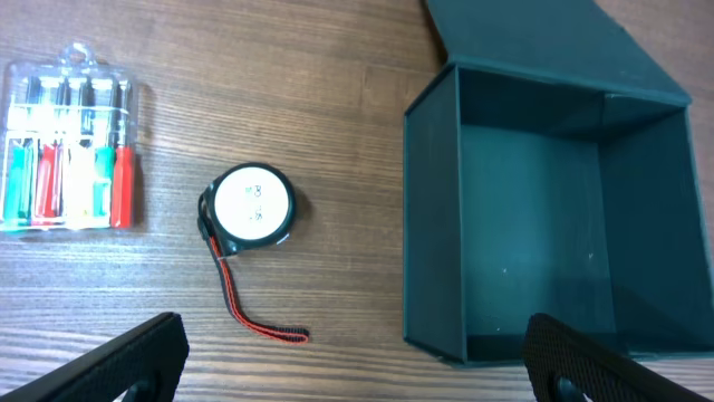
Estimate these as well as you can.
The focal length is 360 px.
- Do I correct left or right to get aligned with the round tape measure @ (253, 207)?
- Hmm, left.
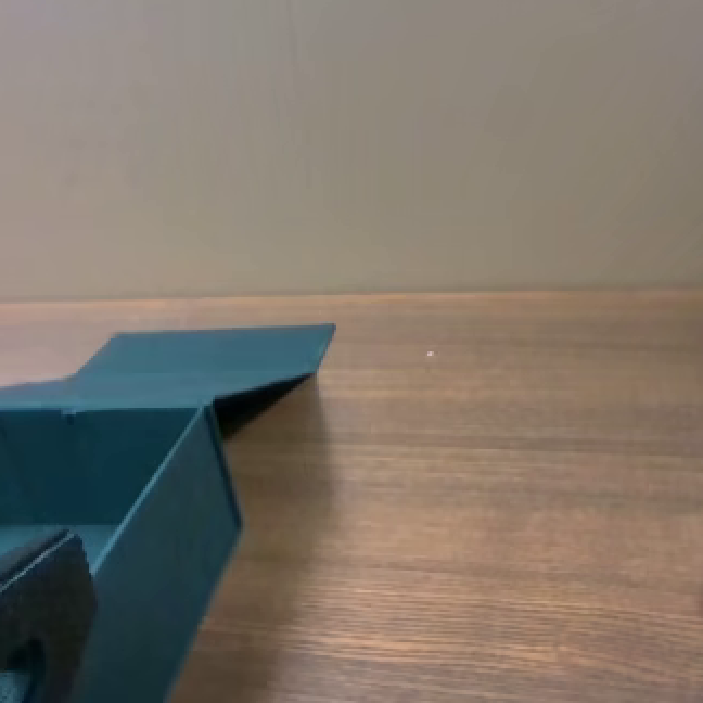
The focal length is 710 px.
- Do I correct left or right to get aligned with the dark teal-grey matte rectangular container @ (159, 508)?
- Hmm, left.
